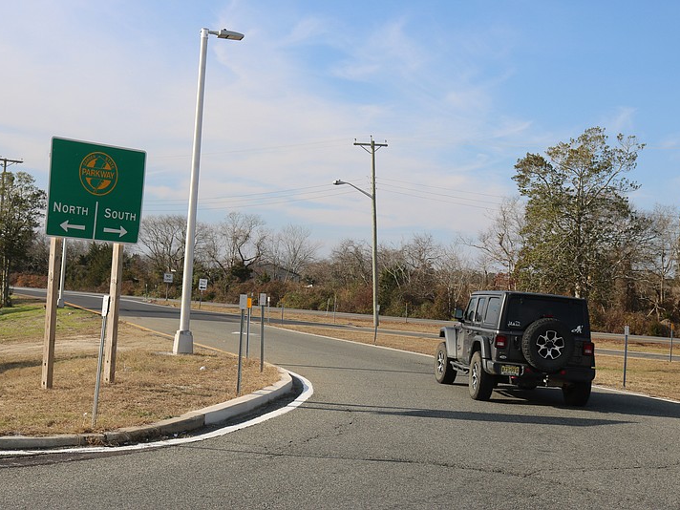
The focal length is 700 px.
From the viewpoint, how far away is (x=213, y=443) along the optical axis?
302 inches

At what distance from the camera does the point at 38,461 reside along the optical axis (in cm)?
652

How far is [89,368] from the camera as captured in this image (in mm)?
14492

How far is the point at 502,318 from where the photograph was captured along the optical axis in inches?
456

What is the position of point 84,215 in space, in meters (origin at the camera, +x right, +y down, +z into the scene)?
(-4.10, -0.64, 11.22)

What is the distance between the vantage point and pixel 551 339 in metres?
11.2

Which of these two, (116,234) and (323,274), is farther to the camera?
(323,274)

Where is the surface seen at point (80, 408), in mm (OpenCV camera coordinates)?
(-3341, 1976, 9000)

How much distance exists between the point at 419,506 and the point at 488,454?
2266 mm

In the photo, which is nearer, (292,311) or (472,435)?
(472,435)

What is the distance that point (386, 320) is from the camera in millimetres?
51375

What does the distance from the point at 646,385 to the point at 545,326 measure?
6832 mm

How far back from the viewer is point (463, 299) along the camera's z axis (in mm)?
58093

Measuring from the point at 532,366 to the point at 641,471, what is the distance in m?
4.12

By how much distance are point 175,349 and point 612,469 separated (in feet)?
38.3

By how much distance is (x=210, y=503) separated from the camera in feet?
17.7

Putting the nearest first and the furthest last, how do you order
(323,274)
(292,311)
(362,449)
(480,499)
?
(480,499), (362,449), (292,311), (323,274)

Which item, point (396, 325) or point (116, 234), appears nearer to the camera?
point (116, 234)

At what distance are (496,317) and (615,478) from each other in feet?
17.3

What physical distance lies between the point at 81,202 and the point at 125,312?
32.4 metres

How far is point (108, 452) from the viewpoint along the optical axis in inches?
276

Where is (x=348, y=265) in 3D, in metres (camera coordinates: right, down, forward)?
(0.87, 1.19, 75.19)

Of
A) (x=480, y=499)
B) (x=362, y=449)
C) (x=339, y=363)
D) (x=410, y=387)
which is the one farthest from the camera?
(x=339, y=363)
